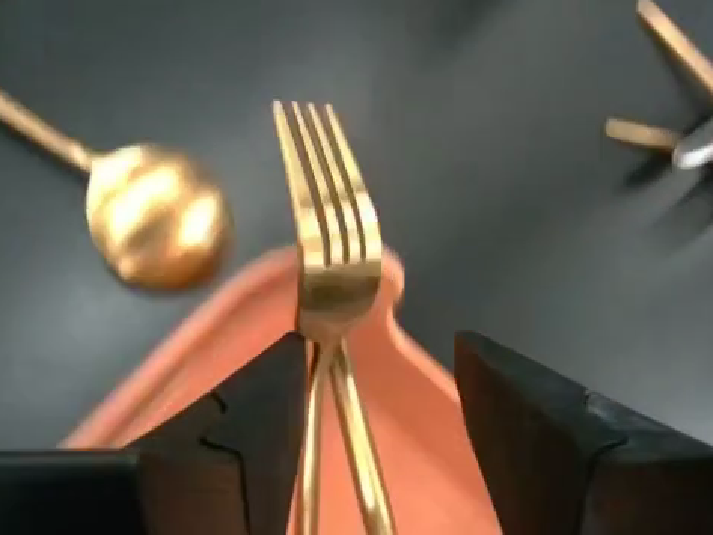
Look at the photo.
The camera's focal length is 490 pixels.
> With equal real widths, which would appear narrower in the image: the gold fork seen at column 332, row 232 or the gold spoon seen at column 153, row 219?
the gold spoon
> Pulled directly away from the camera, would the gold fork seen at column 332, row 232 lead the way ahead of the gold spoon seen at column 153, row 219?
no
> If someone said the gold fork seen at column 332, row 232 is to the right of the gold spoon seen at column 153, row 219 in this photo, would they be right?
yes
